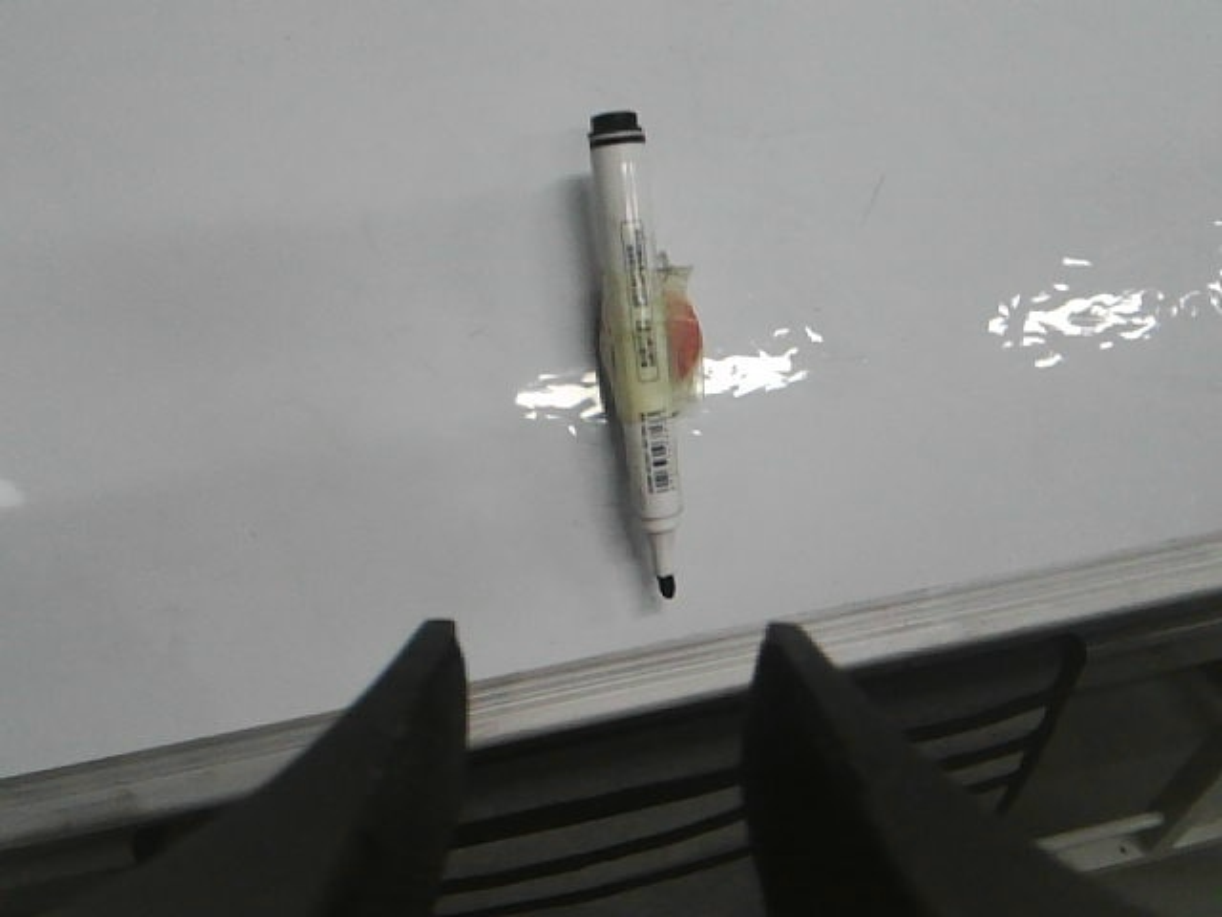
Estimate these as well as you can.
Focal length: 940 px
Operator: Suppose a half-photo thumbnail must exclude the part of the whiteboard at 302,430. Which half, left or right, should it show?
Robot: right
Operator: Which way does the whiteboard at 302,430 travel if it's shoved outward, away from the photo's middle, left or right?
Robot: left
